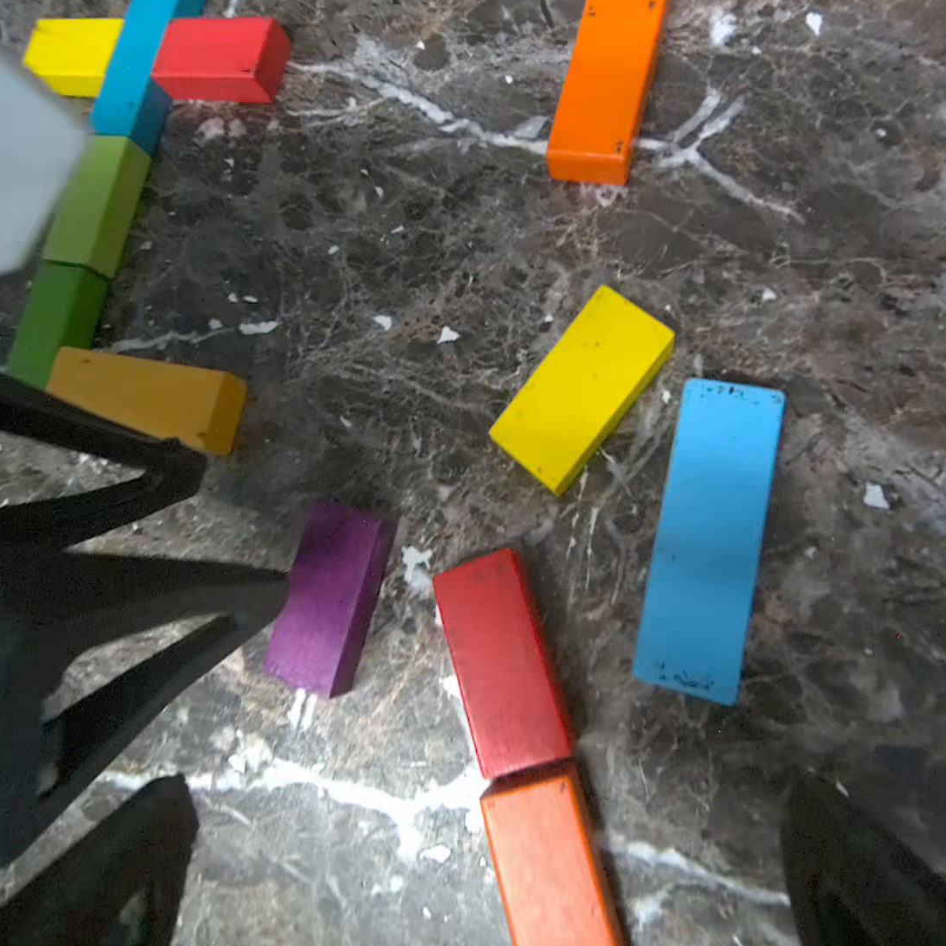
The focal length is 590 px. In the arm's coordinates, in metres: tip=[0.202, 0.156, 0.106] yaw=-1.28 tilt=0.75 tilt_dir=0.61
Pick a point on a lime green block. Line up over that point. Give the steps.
Lime green block: pixel (97, 206)
Spot straight below the gripper: (558, 726)
Gap right in the image ≈ -0.204 m
Gap up in the image ≈ 0.198 m
Image right, in the arm's axes = (cos(yaw), sin(yaw)) = (cos(-1.28), sin(-1.28)) = (0.287, -0.958)
Image up, in the arm's axes = (-sin(yaw), cos(yaw)) = (0.958, 0.287)
Move = gap right × image right + gap up × image up = -0.204 × (0.287, -0.958) + 0.198 × (0.958, 0.287) = (0.131, 0.252) m
New position = tip + move = (0.202, 0.156) + (0.131, 0.252) = (0.333, 0.408) m
Distance to move = √(0.131² + 0.252²) = 0.284 m
Lined up before the move (within 0.02 m)? 0.284 ≥ 0.02, so no
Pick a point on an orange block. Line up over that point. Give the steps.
Orange block: pixel (553, 875)
Spot straight below the gripper: (558, 726)
Gap right in the image ≈ -0.002 m
Gap up in the image ≈ -0.037 m
Image right, in the arm's axes = (cos(yaw), sin(yaw)) = (cos(-1.28), sin(-1.28)) = (0.287, -0.958)
Image up, in the arm's axes = (-sin(yaw), cos(yaw)) = (0.958, 0.287)
Move = gap right × image right + gap up × image up = -0.002 × (0.287, -0.958) + (-0.037) × (0.958, 0.287) = (-0.036, -0.009) m
New position = tip + move = (0.202, 0.156) + (-0.036, -0.009) = (0.166, 0.147) m
Distance to move = √((-0.036)² + (-0.009)²) = 0.037 m
Lined up before the move (within 0.02 m)? 0.037 ≥ 0.02, so no
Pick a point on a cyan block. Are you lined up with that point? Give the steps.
Cyan block: pixel (707, 540)
Spot straight below the gripper: (558, 726)
Gap right in the image ≈ 0.045 m
Gap up in the image ≈ 0.050 m
Image right, in the arm's axes = (cos(yaw), sin(yaw)) = (cos(-1.28), sin(-1.28)) = (0.287, -0.958)
Image up, in the arm's axes = (-sin(yaw), cos(yaw)) = (0.958, 0.287)
Move = gap right × image right + gap up × image up = 0.045 × (0.287, -0.958) + 0.050 × (0.958, 0.287) = (0.061, -0.029) m
New position = tip + move = (0.202, 0.156) + (0.061, -0.029) = (0.263, 0.127) m
Distance to move = √(0.061² + (-0.029)²) = 0.068 m
Lined up (within 0.02 m)? 0.068 ≥ 0.02, so no
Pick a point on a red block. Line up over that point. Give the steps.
Red block: pixel (498, 658)
Spot straight below the gripper: (558, 726)
Gap right in the image ≈ -0.018 m
Gap up in the image ≈ 0.018 m
Image right, in the arm's axes = (cos(yaw), sin(yaw)) = (cos(-1.28), sin(-1.28)) = (0.287, -0.958)
Image up, in the arm's axes = (-sin(yaw), cos(yaw)) = (0.958, 0.287)
Move = gap right × image right + gap up × image up = -0.018 × (0.287, -0.958) + 0.018 × (0.958, 0.287) = (0.012, 0.022) m
New position = tip + move = (0.202, 0.156) + (0.012, 0.022) = (0.214, 0.178) m
Distance to move = √(0.012² + 0.022²) = 0.025 m
Lined up before the move (within 0.02 m)? 0.025 ≥ 0.02, so no
